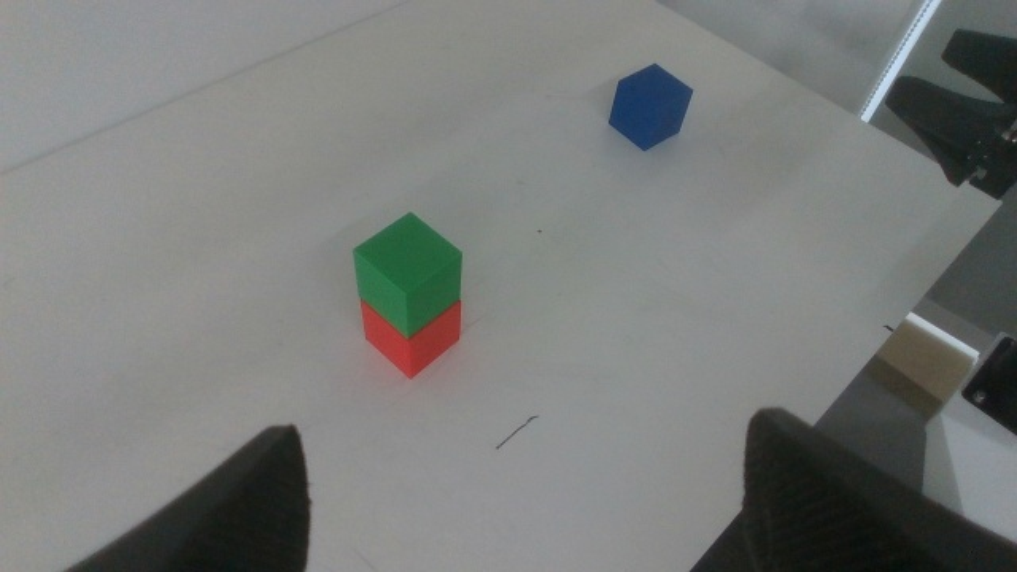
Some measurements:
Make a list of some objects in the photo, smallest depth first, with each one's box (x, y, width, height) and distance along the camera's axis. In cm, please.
green cube: [353, 213, 109, 124]; 45.3 cm
red cube: [361, 300, 100, 78]; 50.4 cm
blue cube: [609, 64, 84, 87]; 65.6 cm

